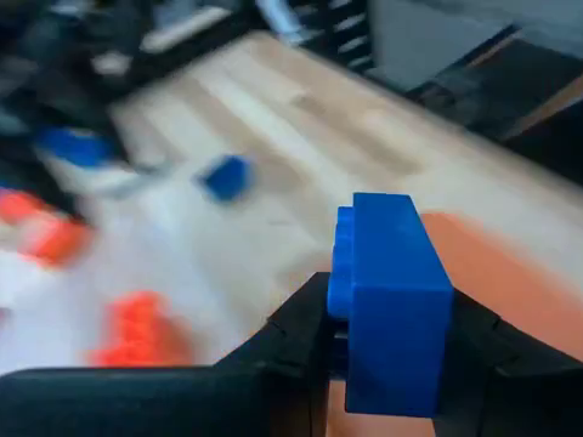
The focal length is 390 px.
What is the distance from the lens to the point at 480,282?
0.757ft

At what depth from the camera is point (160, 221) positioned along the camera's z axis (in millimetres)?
416

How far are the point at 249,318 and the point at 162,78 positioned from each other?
1.488ft

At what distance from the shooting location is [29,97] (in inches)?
9.25

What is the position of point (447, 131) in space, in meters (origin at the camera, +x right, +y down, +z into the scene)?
(0.158, -0.088, 0.383)

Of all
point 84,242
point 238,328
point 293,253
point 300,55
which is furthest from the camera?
point 300,55

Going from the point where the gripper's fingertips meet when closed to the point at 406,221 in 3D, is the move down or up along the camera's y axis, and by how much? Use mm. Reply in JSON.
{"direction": "up", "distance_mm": 19}

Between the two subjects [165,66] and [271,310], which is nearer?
[271,310]

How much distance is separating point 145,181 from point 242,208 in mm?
141

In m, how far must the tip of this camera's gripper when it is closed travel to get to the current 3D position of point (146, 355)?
0.213

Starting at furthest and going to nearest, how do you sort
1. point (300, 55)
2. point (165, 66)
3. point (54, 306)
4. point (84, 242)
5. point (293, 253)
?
point (165, 66) → point (300, 55) → point (84, 242) → point (54, 306) → point (293, 253)

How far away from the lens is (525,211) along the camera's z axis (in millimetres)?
301

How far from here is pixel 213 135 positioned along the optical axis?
1.603 ft

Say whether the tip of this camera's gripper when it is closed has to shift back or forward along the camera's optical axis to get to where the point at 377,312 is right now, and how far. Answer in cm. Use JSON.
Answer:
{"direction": "back", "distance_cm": 3.8}

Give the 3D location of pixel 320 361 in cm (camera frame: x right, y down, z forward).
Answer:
(0.5, 2.5, 6.9)

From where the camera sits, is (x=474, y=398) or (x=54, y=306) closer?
(x=474, y=398)

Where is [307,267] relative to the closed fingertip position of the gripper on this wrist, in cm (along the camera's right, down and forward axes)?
(-0.7, 2.1, 22.1)

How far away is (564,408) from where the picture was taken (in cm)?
4.0

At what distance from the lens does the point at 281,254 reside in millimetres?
346

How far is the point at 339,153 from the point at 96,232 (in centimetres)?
26.7

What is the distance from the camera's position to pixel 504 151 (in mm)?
346

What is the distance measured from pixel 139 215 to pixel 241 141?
13.8 cm

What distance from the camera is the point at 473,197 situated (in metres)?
0.324

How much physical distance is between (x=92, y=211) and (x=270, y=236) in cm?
22.2

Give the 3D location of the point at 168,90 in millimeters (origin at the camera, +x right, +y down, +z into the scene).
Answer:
(-178, -187, 594)

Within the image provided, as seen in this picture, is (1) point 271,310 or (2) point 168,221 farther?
(2) point 168,221

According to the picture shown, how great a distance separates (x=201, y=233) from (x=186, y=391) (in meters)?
0.361
